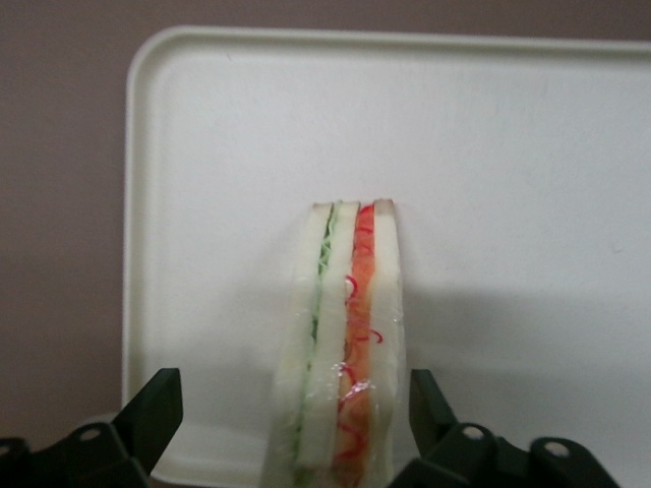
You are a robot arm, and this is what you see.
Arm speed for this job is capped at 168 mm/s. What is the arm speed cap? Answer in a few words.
168 mm/s
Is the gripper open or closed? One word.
Open
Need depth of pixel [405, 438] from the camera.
The camera is 0.234 m from pixel [405, 438].
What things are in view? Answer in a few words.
A wrapped sandwich, a tray, gripper jaws
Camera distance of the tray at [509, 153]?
That's 0.220 m.
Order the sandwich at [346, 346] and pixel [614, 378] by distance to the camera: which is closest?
The sandwich at [346, 346] is closer.
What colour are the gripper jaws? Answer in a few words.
Black
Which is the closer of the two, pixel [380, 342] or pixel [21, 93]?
Closer: pixel [380, 342]
